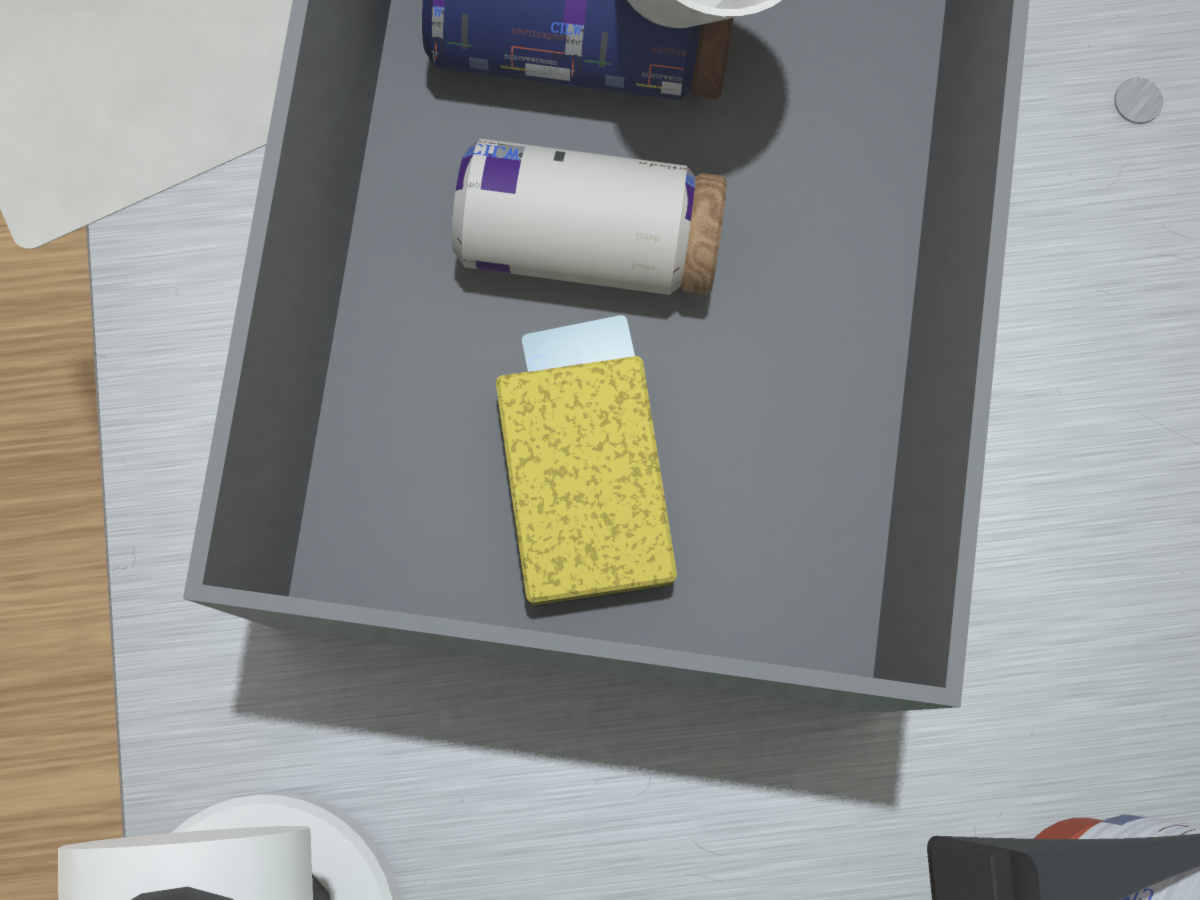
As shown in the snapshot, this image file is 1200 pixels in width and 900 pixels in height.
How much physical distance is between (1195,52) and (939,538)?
1.137 feet

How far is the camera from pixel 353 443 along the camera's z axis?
79.3 centimetres

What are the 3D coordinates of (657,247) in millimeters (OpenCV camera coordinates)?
(27, -95, 752)

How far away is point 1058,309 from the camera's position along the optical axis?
2.659 ft

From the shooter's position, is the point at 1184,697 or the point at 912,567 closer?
the point at 912,567

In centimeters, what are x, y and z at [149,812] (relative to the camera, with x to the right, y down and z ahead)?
(-21.6, 17.4, 76.6)

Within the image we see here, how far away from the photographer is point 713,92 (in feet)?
2.580

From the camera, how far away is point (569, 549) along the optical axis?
75.5 centimetres

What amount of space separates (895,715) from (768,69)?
0.335m

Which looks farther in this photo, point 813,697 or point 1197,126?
point 1197,126

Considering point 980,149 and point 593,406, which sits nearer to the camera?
point 980,149

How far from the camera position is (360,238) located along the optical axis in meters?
0.812

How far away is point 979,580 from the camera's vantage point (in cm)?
78.7

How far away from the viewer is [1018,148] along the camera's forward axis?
0.825 m

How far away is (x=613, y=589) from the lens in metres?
0.754

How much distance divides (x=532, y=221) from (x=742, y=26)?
17.5 centimetres

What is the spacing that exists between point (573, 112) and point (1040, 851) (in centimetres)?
55.1

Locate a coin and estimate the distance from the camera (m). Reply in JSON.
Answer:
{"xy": [1138, 100], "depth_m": 0.828}
